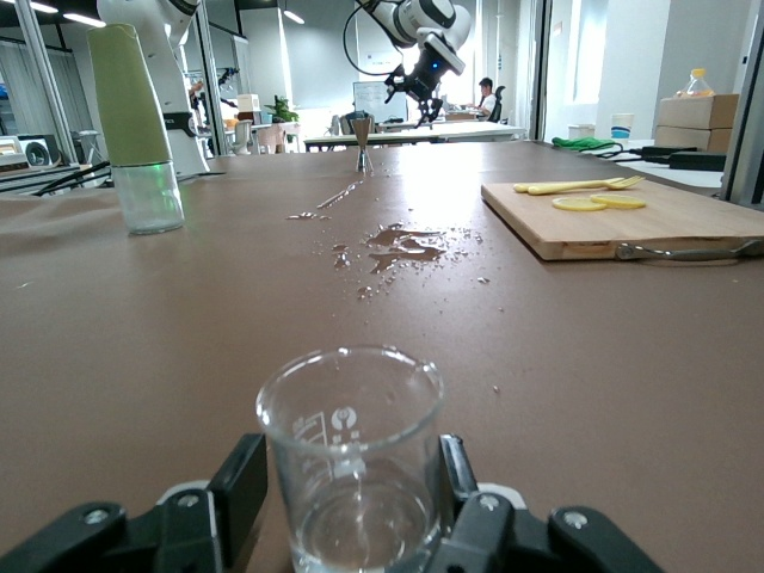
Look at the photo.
- Please give the horizontal and the vertical move that line up the jaws with the cup near (346, 414). Give it in cm. Round it. Reply in plain English.
- 0 centimeters to the left and 1 centimeter up should do it.
